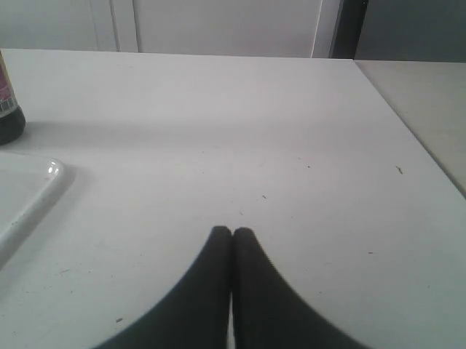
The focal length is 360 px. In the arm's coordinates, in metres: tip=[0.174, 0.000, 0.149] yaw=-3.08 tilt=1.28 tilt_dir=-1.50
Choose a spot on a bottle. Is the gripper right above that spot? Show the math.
Bottle: at (12, 116)
Where the gripper would land: below the picture
Gap right in the picture ≈ -0.254 m
Gap up in the picture ≈ 0.292 m
Picture right, in the arm's axes = (cos(yaw), sin(yaw)) = (cos(-3.08), sin(-3.08)) = (-0.998, -0.062)
Picture up, in the arm's axes = (-sin(yaw), cos(yaw)) = (0.062, -0.998)
Move = gap right × picture right + gap up × picture up = -0.254 × (-0.998, -0.062) + 0.292 × (0.062, -0.998) = (0.272, -0.276) m
Goal = tip + move = (0.174, 0.000) + (0.272, -0.276) = (0.446, -0.276) m
Length of the move = √(0.272² + (-0.276)²) = 0.388 m
Lined up (within 0.02 m)? 0.388 ≥ 0.02, so no
